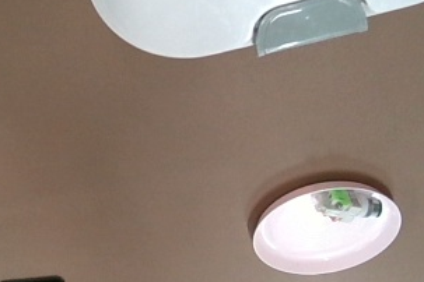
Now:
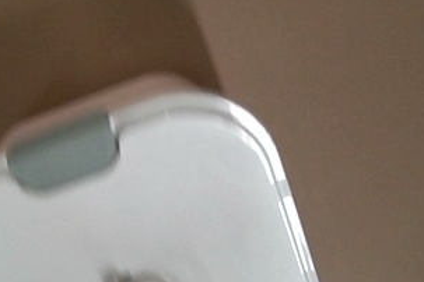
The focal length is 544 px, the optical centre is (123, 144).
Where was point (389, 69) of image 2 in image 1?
out of view
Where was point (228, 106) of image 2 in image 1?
out of view
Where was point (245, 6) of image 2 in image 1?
out of view
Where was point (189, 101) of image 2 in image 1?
out of view
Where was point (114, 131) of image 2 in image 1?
out of view
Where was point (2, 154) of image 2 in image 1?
out of view
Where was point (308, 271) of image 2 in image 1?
out of view
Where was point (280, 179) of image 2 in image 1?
out of view
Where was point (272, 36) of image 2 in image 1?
out of view
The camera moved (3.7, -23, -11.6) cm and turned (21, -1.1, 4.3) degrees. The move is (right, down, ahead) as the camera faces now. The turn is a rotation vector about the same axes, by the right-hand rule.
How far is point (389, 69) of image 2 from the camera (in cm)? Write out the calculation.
In image 1: out of view, so can't triangulate
Estimated depth ≈ 46.5 cm
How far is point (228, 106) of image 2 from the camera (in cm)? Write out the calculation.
In image 1: out of view, so can't triangulate
Estimated depth ≈ 31.5 cm
